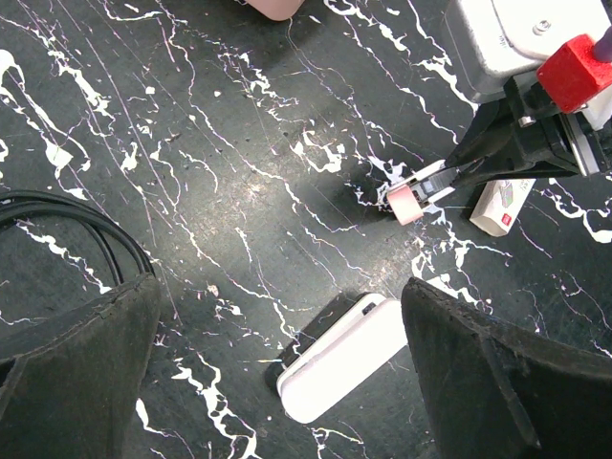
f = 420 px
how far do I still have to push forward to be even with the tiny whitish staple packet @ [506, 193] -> roughly 15.0 cm
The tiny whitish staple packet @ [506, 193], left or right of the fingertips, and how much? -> 17.6 cm to the right
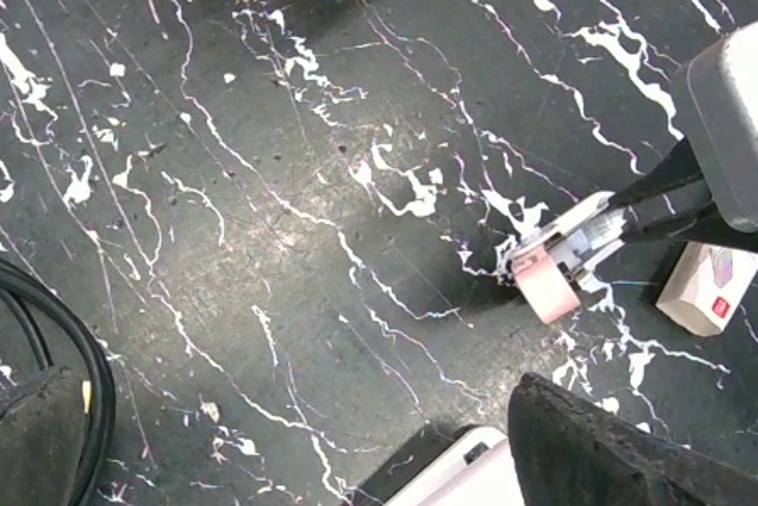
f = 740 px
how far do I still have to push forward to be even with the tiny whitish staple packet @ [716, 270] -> roughly 13.9 cm
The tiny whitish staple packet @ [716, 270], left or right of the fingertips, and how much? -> 18.9 cm to the right
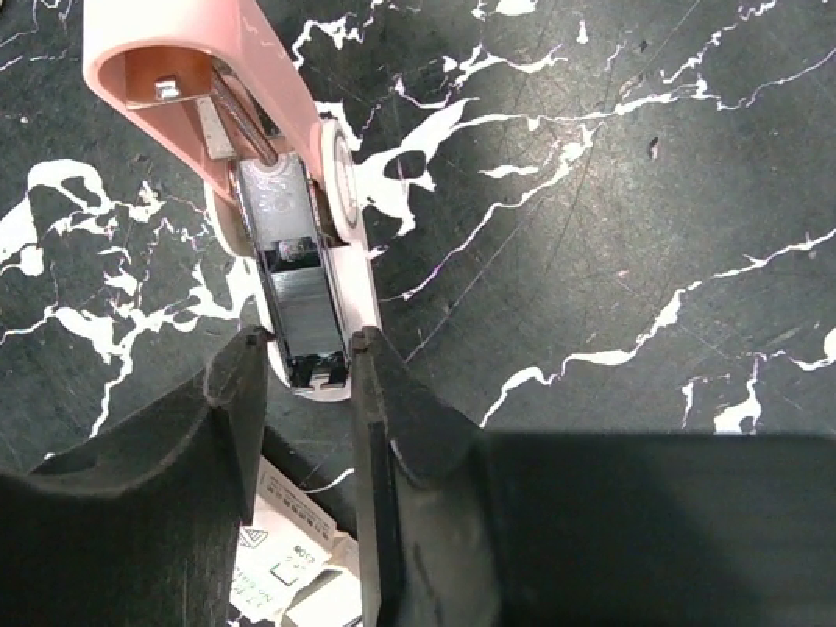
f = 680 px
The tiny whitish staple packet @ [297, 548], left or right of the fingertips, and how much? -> 0.3 cm to the left
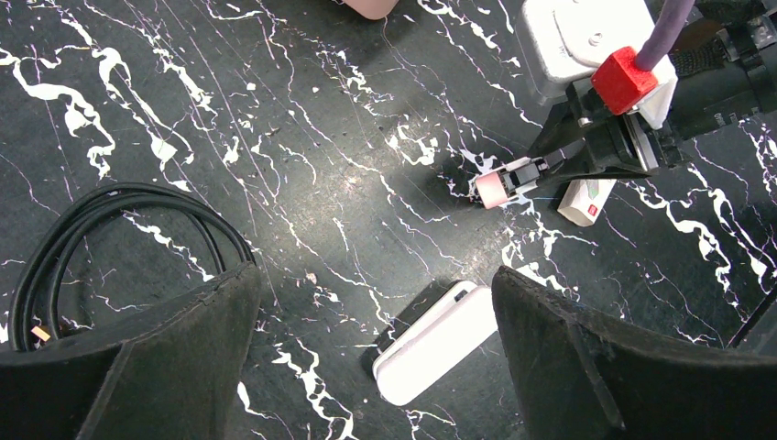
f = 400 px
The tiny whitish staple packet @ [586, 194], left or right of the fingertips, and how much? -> 17.1 cm to the right
